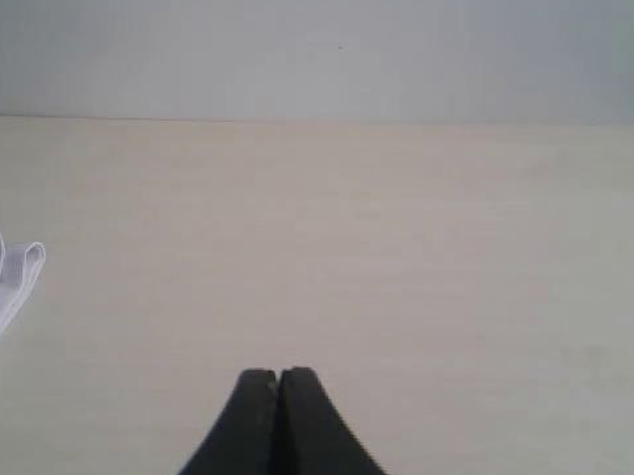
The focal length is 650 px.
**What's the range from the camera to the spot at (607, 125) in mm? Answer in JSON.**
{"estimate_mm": 683}

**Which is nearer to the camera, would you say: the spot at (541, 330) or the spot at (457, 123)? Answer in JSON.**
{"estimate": "spot at (541, 330)"}

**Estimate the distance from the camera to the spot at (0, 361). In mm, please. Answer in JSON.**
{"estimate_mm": 354}

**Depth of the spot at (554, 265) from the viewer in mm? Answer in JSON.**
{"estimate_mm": 470}

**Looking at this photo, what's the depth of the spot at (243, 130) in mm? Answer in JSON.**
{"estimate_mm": 630}

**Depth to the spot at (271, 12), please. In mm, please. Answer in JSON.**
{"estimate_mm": 591}

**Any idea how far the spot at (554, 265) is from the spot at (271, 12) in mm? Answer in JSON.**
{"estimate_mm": 330}

